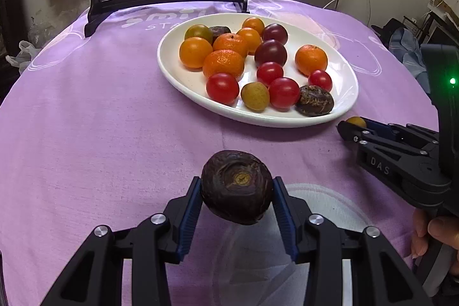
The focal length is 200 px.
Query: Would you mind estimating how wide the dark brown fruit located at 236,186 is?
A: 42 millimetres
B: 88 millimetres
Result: A
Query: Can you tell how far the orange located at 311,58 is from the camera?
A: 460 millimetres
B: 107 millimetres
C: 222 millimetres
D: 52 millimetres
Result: C
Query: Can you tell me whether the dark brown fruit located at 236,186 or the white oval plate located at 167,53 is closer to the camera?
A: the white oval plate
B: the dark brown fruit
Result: B
